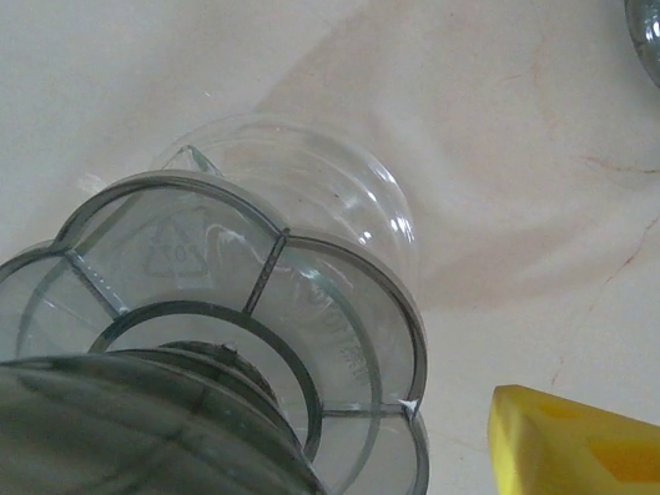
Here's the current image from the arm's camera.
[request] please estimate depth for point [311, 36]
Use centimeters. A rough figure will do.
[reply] Approx. 17 cm
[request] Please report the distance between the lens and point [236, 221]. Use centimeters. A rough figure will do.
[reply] Approx. 9 cm
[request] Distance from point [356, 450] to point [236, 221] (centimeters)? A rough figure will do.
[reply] Approx. 5 cm
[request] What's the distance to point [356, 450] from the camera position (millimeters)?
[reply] Approx. 100 mm
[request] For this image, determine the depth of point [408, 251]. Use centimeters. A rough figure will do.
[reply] Approx. 19 cm
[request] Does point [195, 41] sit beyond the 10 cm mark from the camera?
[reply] Yes
